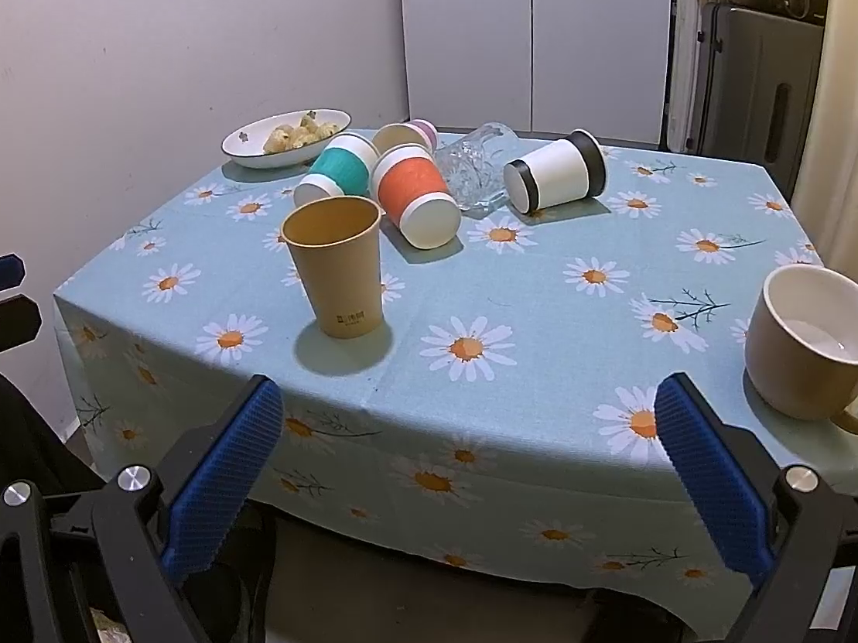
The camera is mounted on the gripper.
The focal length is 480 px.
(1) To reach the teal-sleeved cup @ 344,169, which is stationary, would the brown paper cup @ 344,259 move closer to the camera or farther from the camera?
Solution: farther
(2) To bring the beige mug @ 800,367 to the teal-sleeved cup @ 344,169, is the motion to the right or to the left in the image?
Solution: left
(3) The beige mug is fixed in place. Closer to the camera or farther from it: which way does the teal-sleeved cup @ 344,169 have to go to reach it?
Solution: closer
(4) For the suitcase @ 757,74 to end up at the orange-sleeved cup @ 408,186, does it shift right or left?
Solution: left
